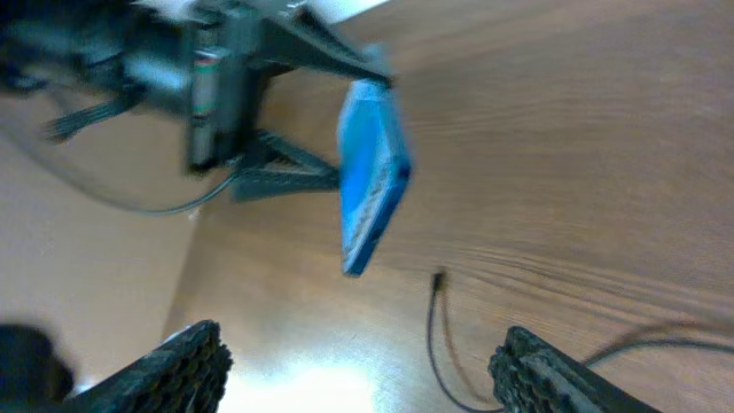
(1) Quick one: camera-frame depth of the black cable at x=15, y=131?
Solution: 68.7 centimetres
